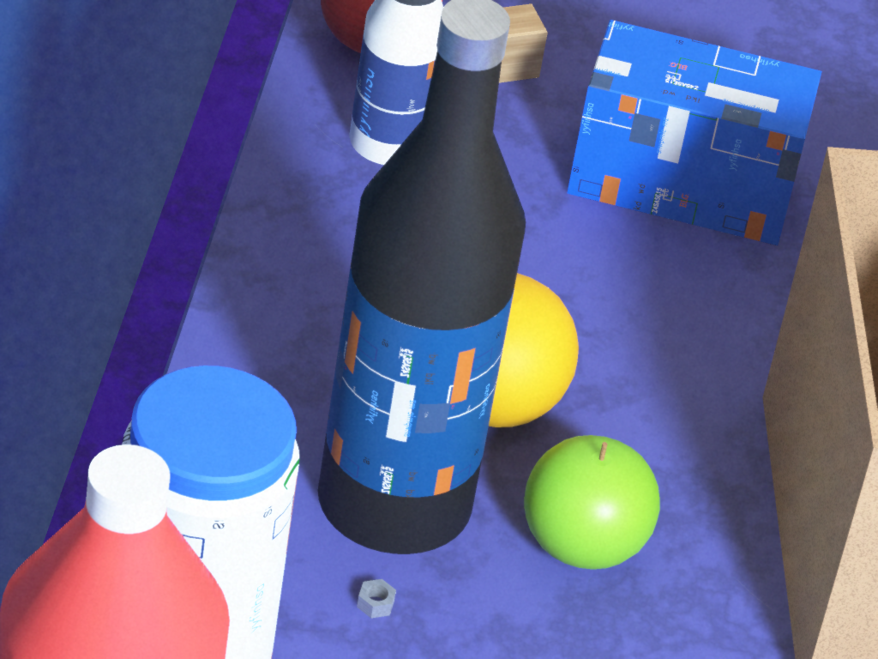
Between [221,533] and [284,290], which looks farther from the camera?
[284,290]

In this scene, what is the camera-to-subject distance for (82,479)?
2745 mm

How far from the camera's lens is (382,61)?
1.953 m

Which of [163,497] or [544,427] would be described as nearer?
[163,497]

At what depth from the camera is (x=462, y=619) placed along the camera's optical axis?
1.772 m

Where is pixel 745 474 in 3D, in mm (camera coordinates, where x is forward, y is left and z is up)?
(1865, -152, -72)

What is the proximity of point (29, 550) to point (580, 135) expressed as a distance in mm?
799

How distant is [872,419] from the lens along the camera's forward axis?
1659 mm

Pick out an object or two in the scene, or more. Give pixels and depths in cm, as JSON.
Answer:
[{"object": "nut", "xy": [377, 591], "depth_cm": 177.3}]

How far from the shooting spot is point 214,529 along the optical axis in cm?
162.3

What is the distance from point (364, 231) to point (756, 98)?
0.346 m

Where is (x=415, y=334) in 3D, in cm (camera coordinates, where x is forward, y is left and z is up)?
(169.7, 1.1, -0.2)

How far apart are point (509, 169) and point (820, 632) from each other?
0.384m

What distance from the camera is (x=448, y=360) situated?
67.29 inches

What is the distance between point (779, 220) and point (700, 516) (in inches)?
8.24

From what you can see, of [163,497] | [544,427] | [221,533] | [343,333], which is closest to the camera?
[163,497]

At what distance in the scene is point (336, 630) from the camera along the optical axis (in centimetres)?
175.8

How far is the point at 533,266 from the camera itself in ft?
6.417
